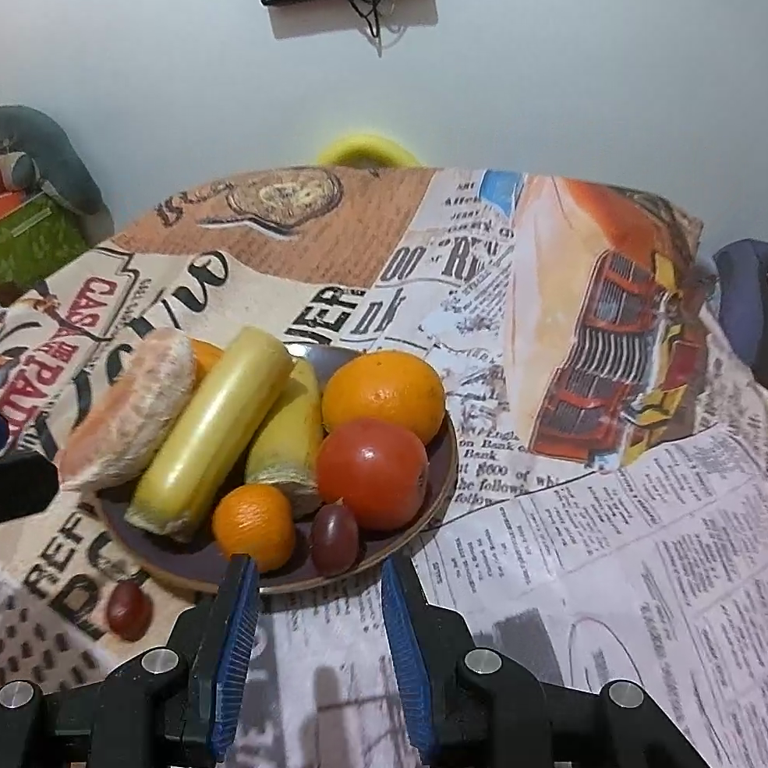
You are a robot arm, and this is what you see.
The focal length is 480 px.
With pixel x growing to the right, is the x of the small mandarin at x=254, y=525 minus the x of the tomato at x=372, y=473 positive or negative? negative
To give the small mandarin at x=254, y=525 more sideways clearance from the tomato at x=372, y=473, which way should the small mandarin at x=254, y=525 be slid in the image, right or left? left
